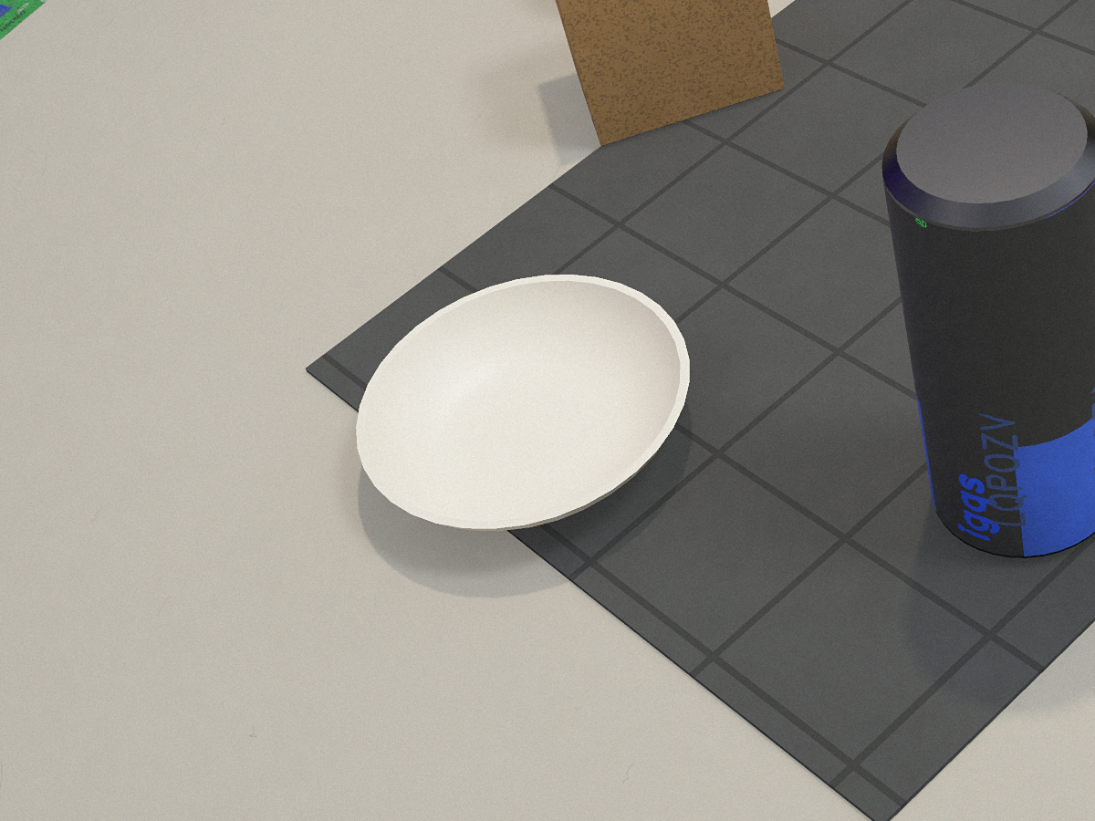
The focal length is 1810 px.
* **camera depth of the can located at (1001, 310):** 17.4 inches
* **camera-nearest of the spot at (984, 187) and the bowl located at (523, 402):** the spot at (984, 187)
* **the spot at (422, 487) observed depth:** 22.9 inches
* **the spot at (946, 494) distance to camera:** 20.1 inches
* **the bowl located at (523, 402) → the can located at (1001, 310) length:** 8.0 inches
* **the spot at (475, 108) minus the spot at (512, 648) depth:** 7.6 inches
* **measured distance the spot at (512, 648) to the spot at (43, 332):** 10.5 inches
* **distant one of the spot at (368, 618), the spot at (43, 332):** the spot at (43, 332)
